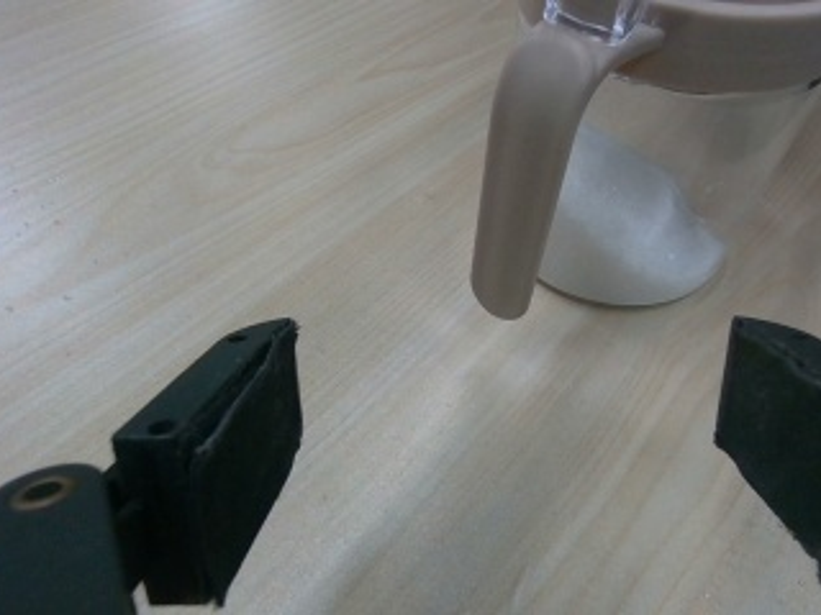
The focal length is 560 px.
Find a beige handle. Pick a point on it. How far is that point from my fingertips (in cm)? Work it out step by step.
Where the fingertips would meet: at (514, 344), depth ≈ 11.4 cm
Beige handle: at (560, 65), depth ≈ 10.2 cm
Ahead = object depth - fingertip depth = 10.2 - 11.4 = -1.2 cm
Right of the fingertips ≈ 0.7 cm
Down from the fingertips ≈ -5.2 cm
Distance = √(ahead² + right² + down²) = √((-1.2)² + 0.7² + (-5.2)²) = 5.4 cm
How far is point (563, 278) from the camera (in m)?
0.180
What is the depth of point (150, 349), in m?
0.162
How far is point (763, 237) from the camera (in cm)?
20.3
